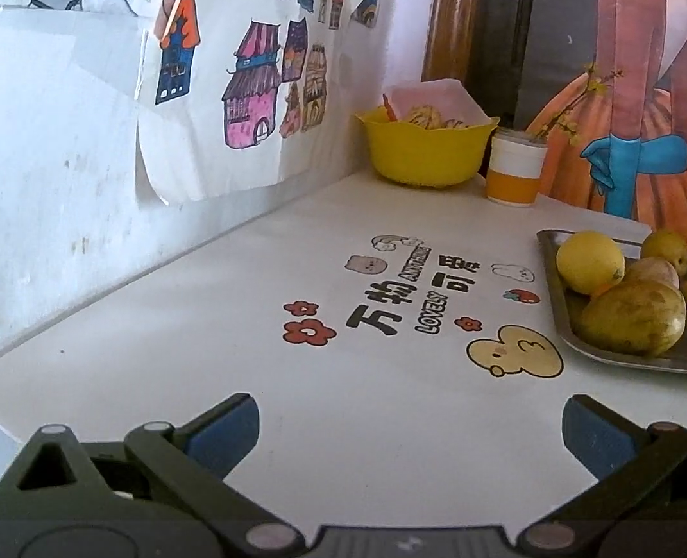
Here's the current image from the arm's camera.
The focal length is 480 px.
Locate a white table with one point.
343,351
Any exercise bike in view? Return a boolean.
false
